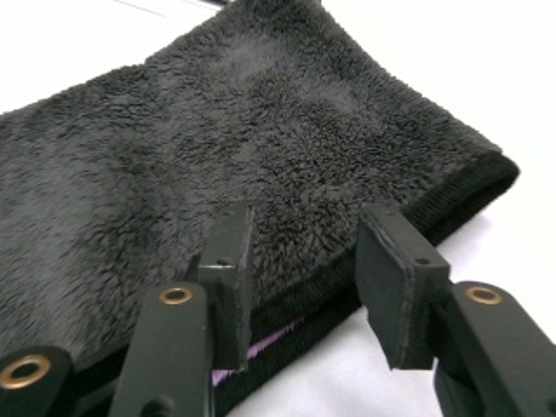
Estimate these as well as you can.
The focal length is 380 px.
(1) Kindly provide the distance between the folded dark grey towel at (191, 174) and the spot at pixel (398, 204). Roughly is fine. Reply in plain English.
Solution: I'd say 7 centimetres.
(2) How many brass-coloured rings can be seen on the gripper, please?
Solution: Three brass-coloured rings.
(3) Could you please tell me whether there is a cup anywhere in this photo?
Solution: No, there is no cup in view.
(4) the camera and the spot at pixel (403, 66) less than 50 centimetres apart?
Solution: yes
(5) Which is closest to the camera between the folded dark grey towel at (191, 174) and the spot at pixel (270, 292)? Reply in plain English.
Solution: Closer: the spot at pixel (270, 292)
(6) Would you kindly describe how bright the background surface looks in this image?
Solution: Very bright, almost washed-out white.
